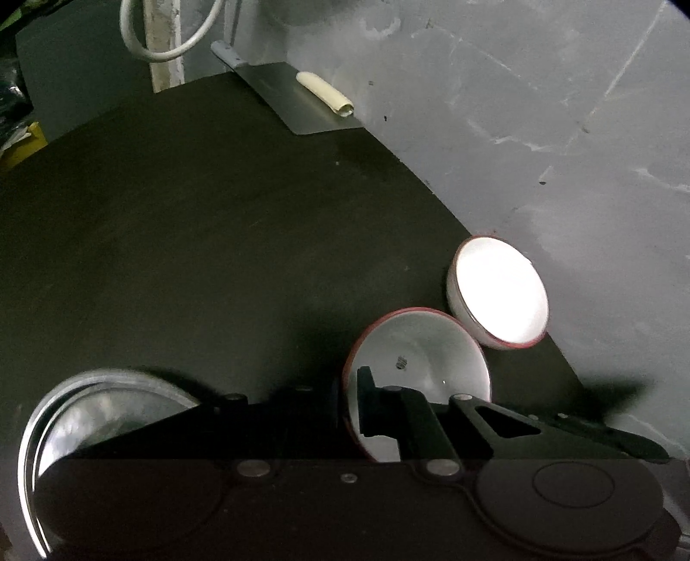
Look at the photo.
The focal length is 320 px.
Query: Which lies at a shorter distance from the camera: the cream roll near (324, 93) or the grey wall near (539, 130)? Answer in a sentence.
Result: Of the cream roll near (324, 93) and the grey wall near (539, 130), nearest the camera position is the grey wall.
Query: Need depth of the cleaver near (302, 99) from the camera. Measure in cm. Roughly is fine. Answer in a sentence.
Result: The depth at the cleaver near (302, 99) is 33 centimeters.
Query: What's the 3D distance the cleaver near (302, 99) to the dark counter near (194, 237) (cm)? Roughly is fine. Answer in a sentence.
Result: The actual distance between the cleaver near (302, 99) and the dark counter near (194, 237) is close to 22 centimeters.
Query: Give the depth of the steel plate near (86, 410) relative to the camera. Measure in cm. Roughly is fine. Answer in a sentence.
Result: From where the picture was taken, the steel plate near (86, 410) is about 14 centimeters away.
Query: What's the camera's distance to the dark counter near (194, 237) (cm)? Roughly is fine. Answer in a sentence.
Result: Seen from the camera, the dark counter near (194, 237) lies at a depth of 23 centimeters.
